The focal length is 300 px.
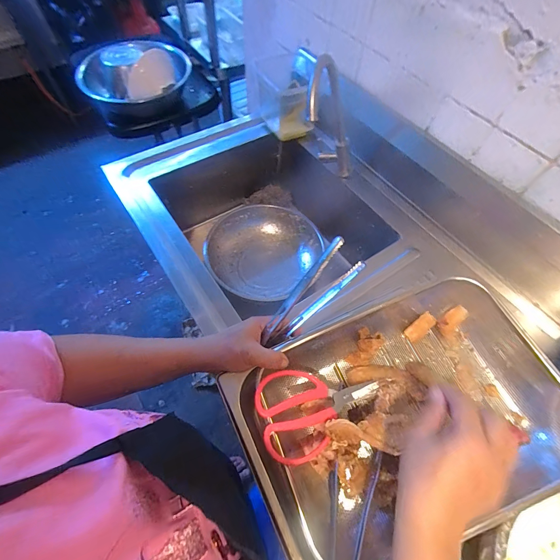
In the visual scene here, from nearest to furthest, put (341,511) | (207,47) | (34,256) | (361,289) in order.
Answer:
(341,511), (361,289), (207,47), (34,256)

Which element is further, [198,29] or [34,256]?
[34,256]

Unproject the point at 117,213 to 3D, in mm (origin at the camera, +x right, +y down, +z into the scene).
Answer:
(-902, -371, 1659)

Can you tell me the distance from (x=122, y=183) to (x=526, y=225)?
1045 mm

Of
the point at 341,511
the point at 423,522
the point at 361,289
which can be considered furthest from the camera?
the point at 361,289

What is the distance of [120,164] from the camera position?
0.702 m

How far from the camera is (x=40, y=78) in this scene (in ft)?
6.410

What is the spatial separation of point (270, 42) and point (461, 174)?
751mm

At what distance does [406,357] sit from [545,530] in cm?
27.9

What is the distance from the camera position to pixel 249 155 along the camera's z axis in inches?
32.57

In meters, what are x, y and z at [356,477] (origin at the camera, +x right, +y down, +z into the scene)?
(0.096, 0.249, 0.376)

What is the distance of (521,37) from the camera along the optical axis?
447 millimetres

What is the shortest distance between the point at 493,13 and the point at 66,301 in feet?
5.826

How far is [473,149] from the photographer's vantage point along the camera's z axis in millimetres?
575

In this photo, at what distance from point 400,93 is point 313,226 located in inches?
14.08

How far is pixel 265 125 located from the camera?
0.844 meters

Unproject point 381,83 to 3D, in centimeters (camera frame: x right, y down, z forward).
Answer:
(22.2, -42.9, 65.2)

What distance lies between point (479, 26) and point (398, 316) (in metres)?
0.482

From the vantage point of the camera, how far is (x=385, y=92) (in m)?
0.656

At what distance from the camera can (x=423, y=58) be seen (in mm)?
574

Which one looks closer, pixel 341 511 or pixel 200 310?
pixel 341 511

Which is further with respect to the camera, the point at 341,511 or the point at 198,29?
the point at 198,29

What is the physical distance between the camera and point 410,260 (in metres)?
0.639
